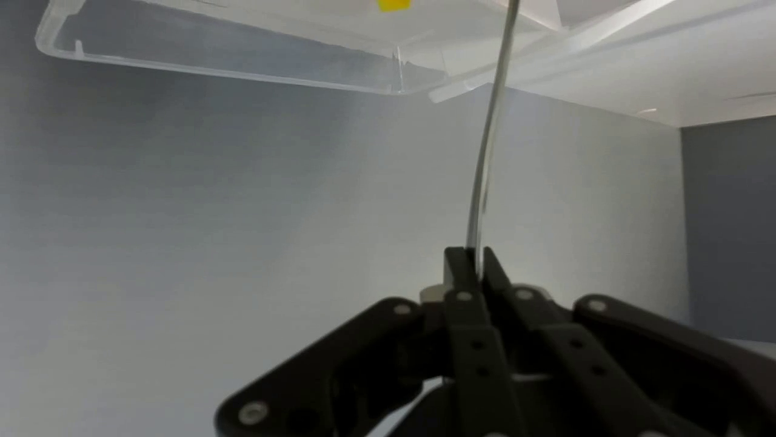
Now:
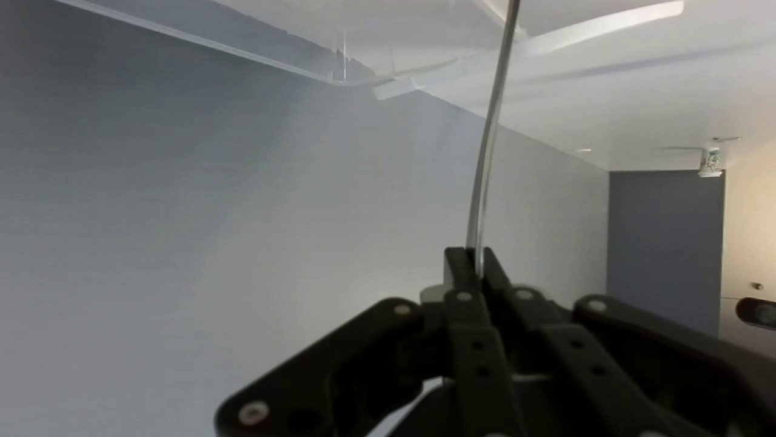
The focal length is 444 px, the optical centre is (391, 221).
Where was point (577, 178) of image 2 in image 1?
[645, 140]
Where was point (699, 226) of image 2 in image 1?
out of view
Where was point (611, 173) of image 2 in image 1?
[683, 130]
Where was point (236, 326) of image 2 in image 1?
[329, 318]
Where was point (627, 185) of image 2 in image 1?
[703, 142]
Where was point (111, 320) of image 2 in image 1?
[231, 320]
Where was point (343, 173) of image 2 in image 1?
[406, 170]
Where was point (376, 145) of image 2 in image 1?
[433, 139]
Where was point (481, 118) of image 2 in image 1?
[535, 95]
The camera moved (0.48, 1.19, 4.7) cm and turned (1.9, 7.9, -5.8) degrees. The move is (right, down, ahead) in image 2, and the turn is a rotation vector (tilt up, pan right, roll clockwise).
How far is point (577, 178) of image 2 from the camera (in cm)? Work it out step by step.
Same point in image 1: (645, 140)
Lens distortion: small
With the camera's turn undone = (645, 140) rotated by (-1.9, -7.9, 5.8) degrees = (574, 181)
Disparity in x = 574 - 577 = -3 px, too small to triangulate
Depth ≈ 195.1 cm
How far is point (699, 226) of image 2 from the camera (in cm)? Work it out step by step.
Same point in image 1: out of view, so can't triangulate
Depth ≈ 244.2 cm
